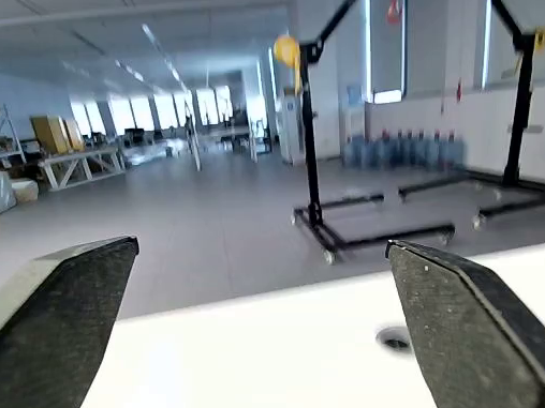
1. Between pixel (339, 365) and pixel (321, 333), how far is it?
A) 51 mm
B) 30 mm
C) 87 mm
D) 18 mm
A
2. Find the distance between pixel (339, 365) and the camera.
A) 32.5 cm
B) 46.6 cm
A
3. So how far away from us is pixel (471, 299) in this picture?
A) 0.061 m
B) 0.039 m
A
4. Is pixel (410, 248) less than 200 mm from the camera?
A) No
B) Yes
B
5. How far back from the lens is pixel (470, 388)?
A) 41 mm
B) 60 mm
B
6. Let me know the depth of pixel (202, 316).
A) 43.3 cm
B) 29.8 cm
A
